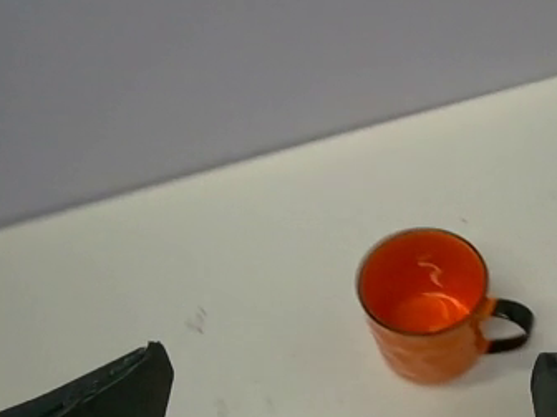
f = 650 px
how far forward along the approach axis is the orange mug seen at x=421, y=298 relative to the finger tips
~9.3in.
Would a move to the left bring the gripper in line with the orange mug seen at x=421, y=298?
No.
